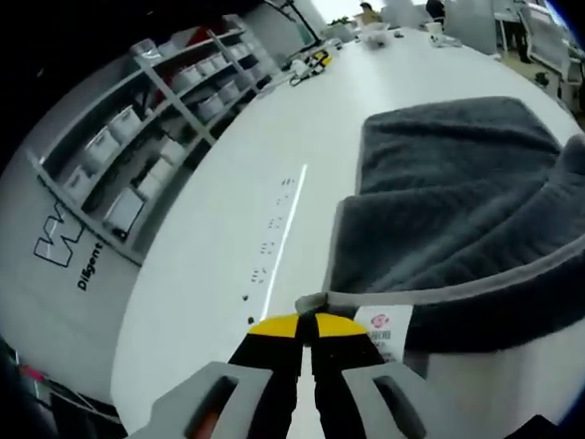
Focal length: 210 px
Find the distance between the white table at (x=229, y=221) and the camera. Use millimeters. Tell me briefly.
Approximately 397mm.
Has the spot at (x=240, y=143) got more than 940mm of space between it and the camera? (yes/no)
no
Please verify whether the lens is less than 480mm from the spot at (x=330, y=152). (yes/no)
yes
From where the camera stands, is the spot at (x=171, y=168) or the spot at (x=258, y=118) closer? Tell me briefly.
The spot at (x=258, y=118) is the nearer one.
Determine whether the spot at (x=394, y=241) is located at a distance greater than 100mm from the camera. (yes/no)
yes
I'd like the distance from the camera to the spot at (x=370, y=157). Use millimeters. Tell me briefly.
271mm or so.
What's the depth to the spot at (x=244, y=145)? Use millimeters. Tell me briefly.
About 639mm.
